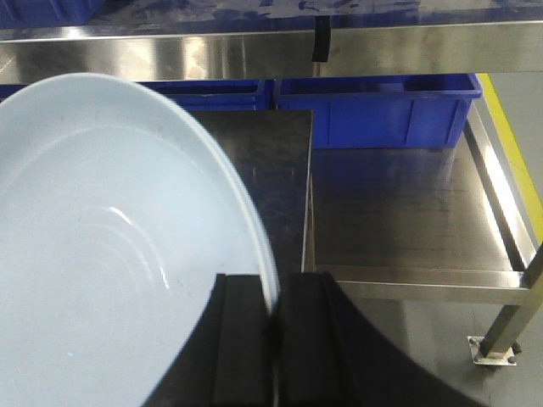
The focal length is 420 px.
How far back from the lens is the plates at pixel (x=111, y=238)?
Around 169 mm.
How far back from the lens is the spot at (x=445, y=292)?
Around 800 mm.
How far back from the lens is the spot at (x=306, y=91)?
Around 1107 mm.
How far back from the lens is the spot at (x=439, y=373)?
Around 1045 mm.
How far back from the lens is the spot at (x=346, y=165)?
Around 1091 mm.
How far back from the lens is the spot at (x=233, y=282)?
Around 108 mm.
